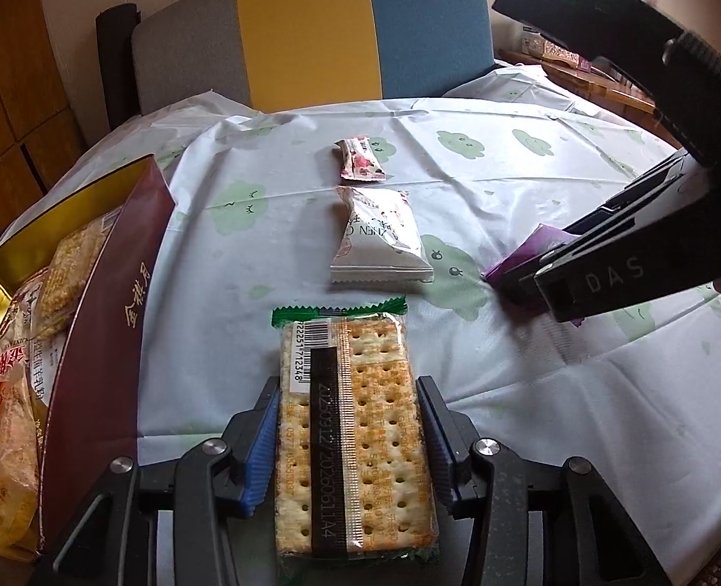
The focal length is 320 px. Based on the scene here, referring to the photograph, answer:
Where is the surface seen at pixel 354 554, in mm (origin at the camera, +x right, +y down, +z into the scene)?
(-1, 70, 66)

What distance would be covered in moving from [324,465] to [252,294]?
10.1 cm

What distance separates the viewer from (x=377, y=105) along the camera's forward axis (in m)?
0.36

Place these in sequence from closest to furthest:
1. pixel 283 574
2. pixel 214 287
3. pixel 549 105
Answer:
pixel 283 574 < pixel 214 287 < pixel 549 105

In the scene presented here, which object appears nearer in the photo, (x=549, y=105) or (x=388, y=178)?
(x=388, y=178)

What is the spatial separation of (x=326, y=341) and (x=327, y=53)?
90.9cm

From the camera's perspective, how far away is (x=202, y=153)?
29.7 centimetres

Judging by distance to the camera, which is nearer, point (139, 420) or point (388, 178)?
point (139, 420)

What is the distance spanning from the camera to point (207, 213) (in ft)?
0.70

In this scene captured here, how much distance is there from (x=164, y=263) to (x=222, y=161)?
142 millimetres

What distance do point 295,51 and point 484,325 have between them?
2.993 ft

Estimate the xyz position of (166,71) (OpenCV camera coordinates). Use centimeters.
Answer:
(-57.0, -67.0, 66.6)

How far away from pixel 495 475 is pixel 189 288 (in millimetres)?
173

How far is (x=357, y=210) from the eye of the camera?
174 mm

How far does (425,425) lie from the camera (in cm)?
9.3

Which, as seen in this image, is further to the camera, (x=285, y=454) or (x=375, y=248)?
(x=375, y=248)

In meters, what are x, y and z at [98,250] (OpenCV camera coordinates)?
(-0.162, -0.027, 0.151)

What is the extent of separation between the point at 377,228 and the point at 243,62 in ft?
2.89

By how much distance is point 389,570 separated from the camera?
0.08 meters

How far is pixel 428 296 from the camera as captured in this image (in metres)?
0.16

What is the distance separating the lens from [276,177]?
0.25 metres

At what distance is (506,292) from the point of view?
15.5 centimetres

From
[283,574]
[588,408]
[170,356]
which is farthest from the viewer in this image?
[170,356]
